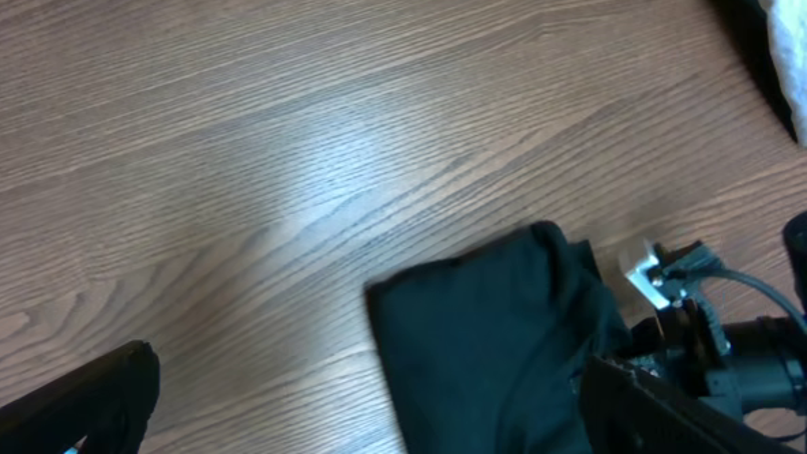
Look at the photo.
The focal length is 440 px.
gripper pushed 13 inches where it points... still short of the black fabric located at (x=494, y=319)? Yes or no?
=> no
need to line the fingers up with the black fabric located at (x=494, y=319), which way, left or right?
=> right
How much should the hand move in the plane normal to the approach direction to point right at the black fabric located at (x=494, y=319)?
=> right: 4.2 inches, then down: 7.4 inches
